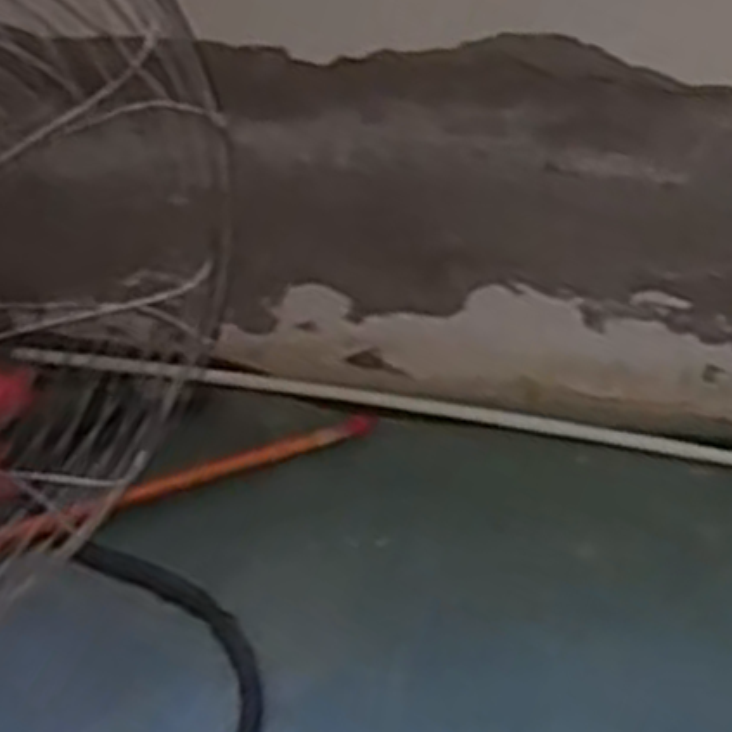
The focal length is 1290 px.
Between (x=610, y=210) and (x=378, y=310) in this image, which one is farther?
(x=378, y=310)

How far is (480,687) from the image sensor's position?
171.8 cm

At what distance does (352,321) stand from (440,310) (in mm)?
145

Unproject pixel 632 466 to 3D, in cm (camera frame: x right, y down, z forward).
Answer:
(38.6, 14.2, 187.7)

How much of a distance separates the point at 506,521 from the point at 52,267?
27.86 inches

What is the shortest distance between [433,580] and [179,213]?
0.60m

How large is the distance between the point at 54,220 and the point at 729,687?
3.382ft

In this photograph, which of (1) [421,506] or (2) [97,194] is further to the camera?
(1) [421,506]

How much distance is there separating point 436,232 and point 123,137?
45.6 centimetres

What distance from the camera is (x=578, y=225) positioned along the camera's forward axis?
173.9cm

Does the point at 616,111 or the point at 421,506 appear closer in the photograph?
the point at 616,111

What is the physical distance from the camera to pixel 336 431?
191.5cm

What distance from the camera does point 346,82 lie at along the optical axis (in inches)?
63.27

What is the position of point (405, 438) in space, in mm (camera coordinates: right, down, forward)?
(60, 102, 1920)

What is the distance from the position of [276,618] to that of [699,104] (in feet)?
2.84

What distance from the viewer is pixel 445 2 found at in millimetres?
1502

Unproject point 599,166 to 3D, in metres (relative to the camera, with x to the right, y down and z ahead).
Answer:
(0.304, -0.258, 1.647)

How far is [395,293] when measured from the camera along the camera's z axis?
73.76 inches

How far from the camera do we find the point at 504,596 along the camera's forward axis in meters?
1.80

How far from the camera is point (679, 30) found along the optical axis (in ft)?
4.72

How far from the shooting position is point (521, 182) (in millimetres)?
1697
